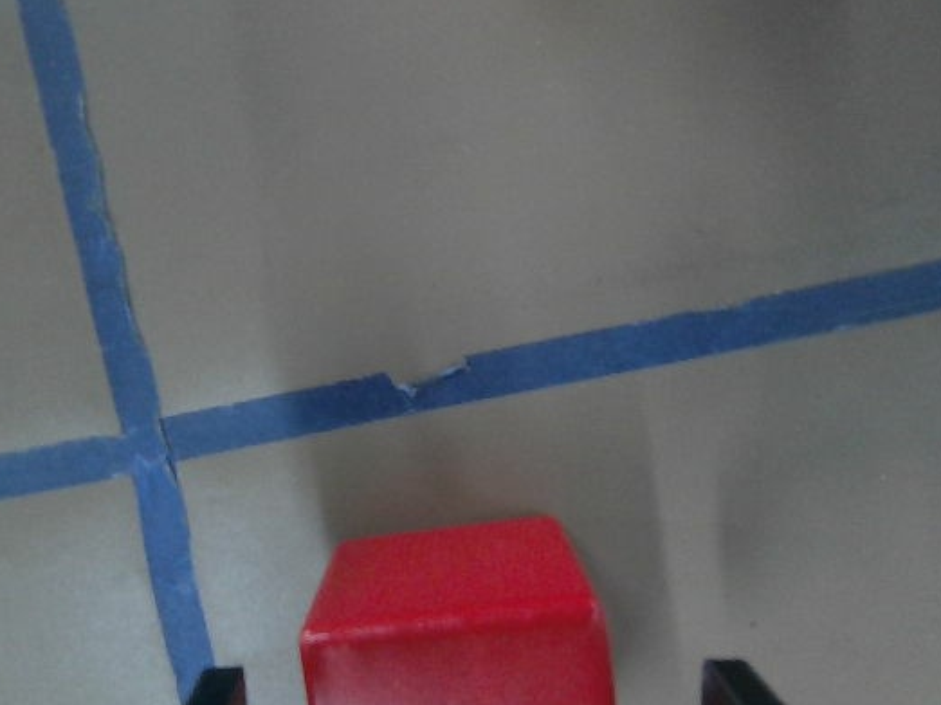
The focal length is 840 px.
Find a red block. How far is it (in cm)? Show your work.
Pixel: (458, 668)
Endpoints: (309, 694), (610, 665)
Span in the image = √((610 - 309)² + (694 - 665)²) = 302 px
Real span ≈ 4.8 cm
Distance = focal length · real span / span in the image = 840 · 4.8 / 302 = 13.4 cm
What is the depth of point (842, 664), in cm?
18.0
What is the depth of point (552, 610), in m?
0.13
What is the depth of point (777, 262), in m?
0.17
